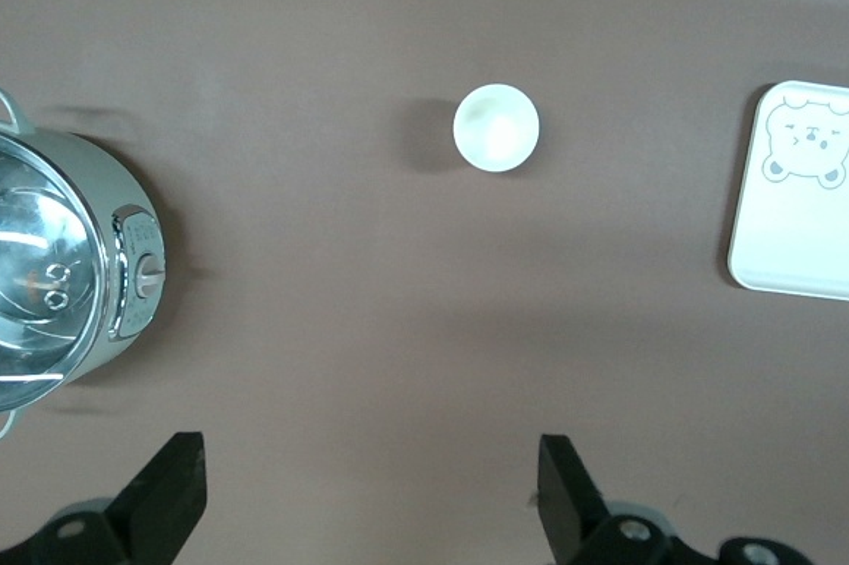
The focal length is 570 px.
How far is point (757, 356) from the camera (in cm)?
62.8
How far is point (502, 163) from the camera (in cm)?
51.5
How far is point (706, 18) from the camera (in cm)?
58.4
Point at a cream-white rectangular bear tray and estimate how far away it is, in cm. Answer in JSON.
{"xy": [801, 240], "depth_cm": 61.1}
